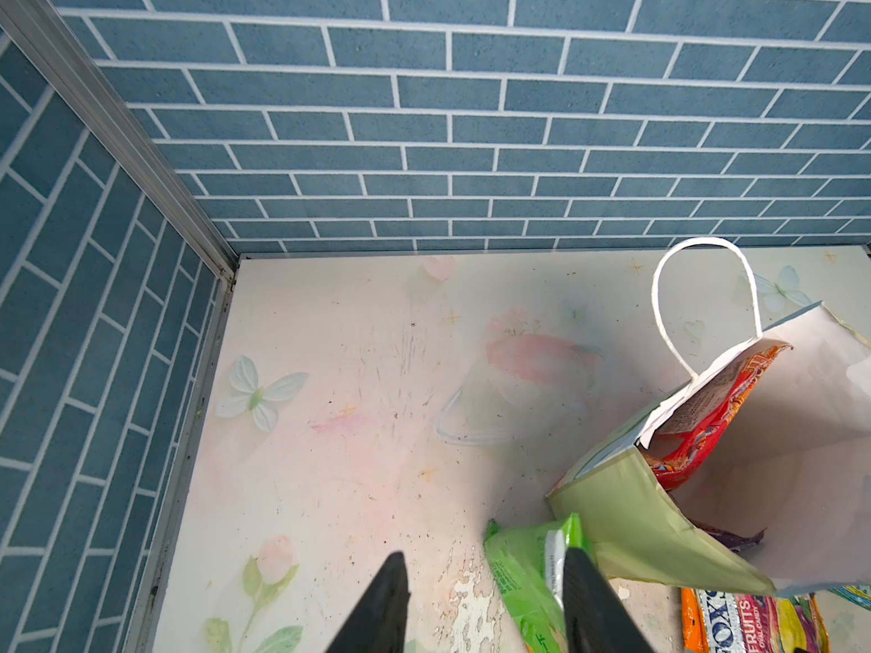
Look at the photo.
How far to go forward till I'm level with the white paper bag located at 832,417, in centimetres? Round it.
About 21 cm, forward only.
Figure out whether the red shiny packet located at 710,424 lies left or right of the hand.
right
On which side, left or right, of the fingers is the white paper bag located at 832,417?
Right for the white paper bag located at 832,417.
What is the projected distance from the fingertips to the red shiny packet located at 710,424 along the approach direction, in centimetres? Round it.
Something like 19 cm.
